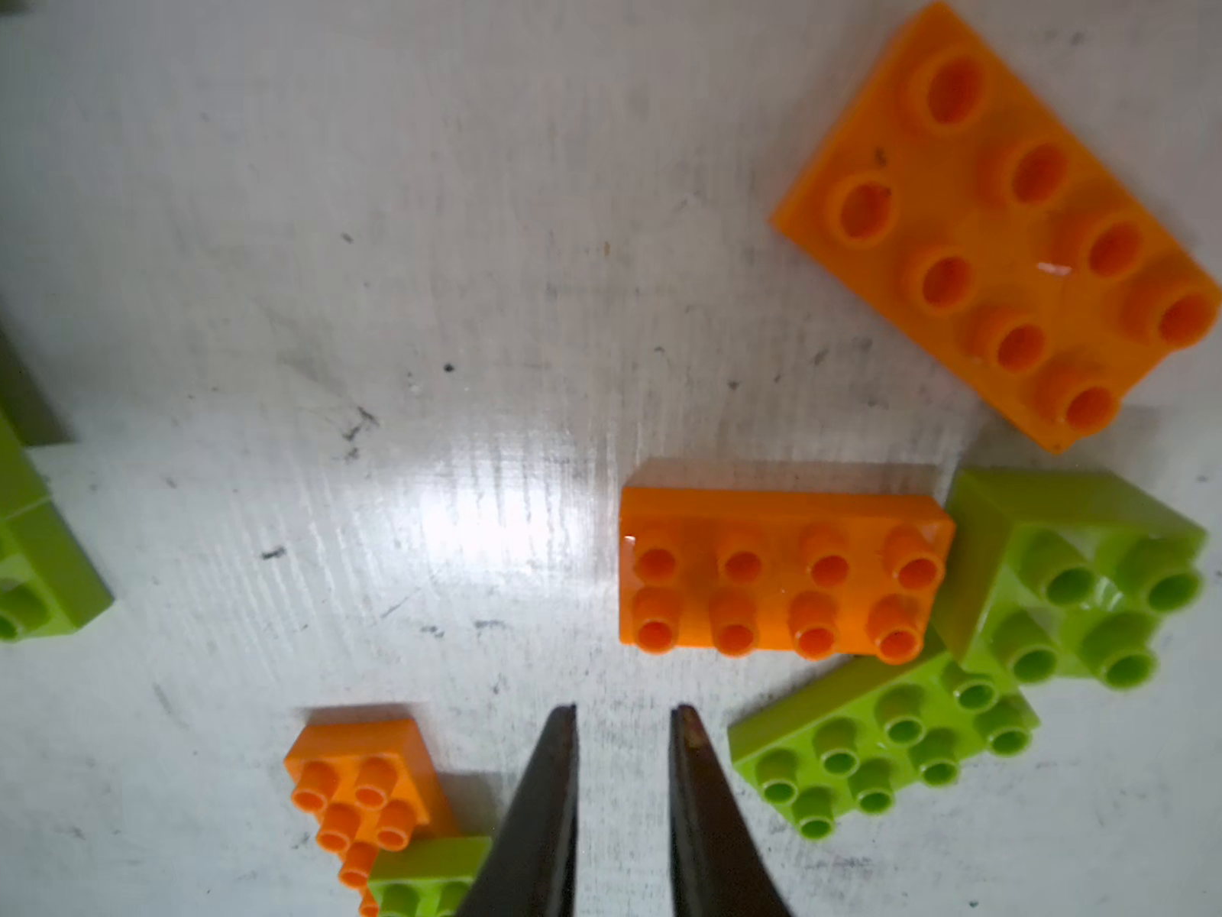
The green brick located at (1071, 562) appears at a camera distance of 3.3 in.
Along its longest axis, the orange brick located at (955, 205) measures 2.5 in.
Comparing the lime-green brick located at (420, 883) with the orange brick located at (955, 205), the nearer to the camera is the orange brick.
